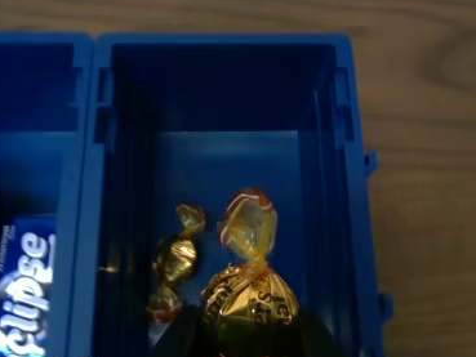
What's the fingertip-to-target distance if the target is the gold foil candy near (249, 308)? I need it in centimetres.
The gold foil candy near (249, 308) is 1.5 centimetres away.
